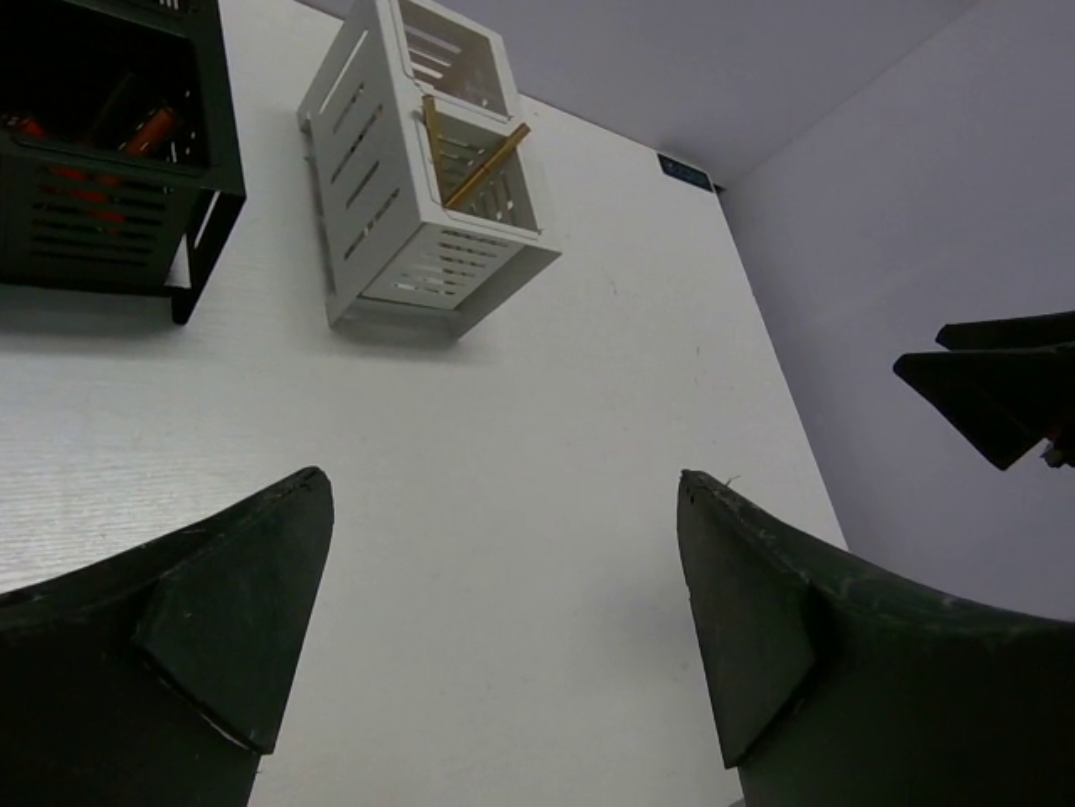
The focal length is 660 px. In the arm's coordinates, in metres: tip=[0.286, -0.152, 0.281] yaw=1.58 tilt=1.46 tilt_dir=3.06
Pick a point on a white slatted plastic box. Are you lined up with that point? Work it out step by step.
White slatted plastic box: pixel (412, 261)
Where the gripper would land if it went straight down: (191, 660)
Error right in the picture ≈ 0.050 m
Error up in the picture ≈ 0.230 m
Picture right, in the arm's axes = (cos(yaw), sin(yaw)) = (cos(1.58), sin(1.58)) = (-0.009, 1.000)
Picture up, in the arm's axes = (-sin(yaw), cos(yaw)) = (-1.000, -0.009)
Move = error right × picture right + error up × picture up = 0.050 × (-0.009, 1.000) + 0.230 × (-1.000, -0.009) = (-0.230, 0.048) m
Goal = tip + move = (0.286, -0.152) + (-0.230, 0.048) = (0.056, -0.104) m
Length of the move = √((-0.230)² + 0.048²) = 0.235 m
Lined up (within 0.02 m)? 0.235 ≥ 0.02, so no
